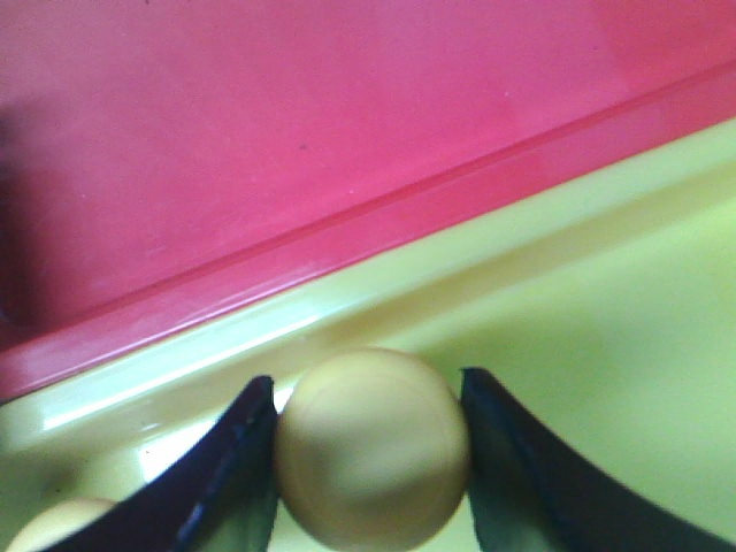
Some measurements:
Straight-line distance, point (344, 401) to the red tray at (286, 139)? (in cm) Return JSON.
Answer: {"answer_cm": 13.1}
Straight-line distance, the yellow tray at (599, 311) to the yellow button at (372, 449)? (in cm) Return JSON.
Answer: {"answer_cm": 12.4}
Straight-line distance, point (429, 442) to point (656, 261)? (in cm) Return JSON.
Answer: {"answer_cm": 14.0}
